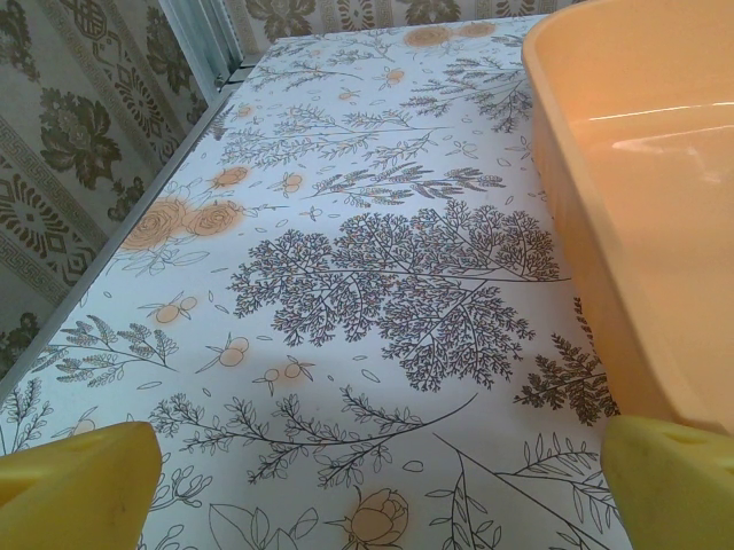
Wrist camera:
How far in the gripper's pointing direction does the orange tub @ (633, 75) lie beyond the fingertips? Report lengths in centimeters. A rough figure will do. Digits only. 18
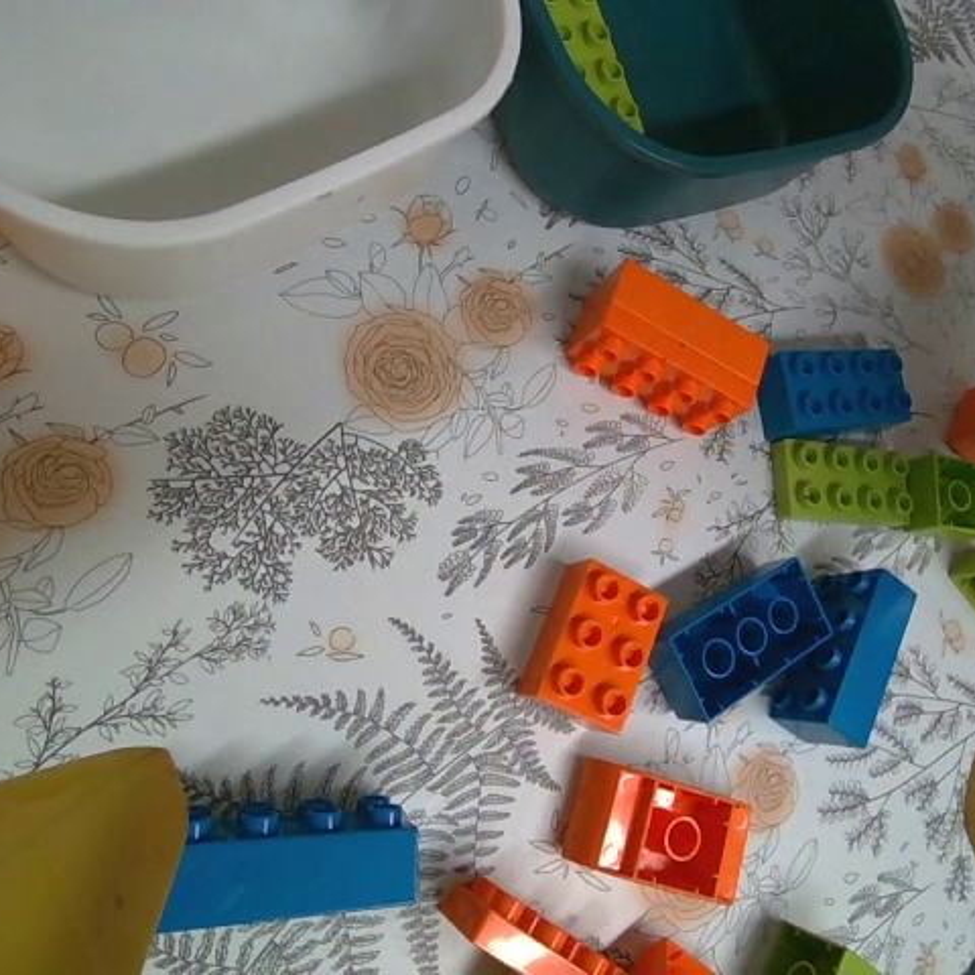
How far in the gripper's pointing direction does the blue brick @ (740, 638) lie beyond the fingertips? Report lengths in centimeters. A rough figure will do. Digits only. 16
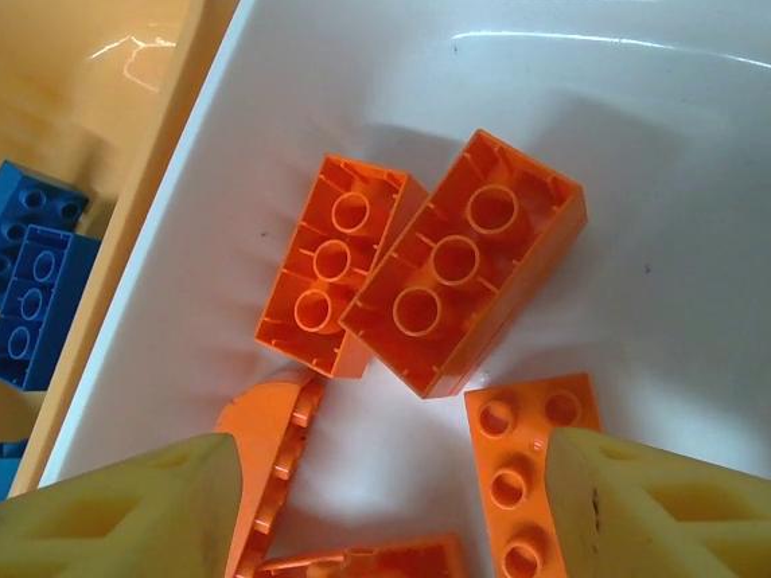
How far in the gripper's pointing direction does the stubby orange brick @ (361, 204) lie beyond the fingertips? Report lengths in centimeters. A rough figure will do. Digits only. 8
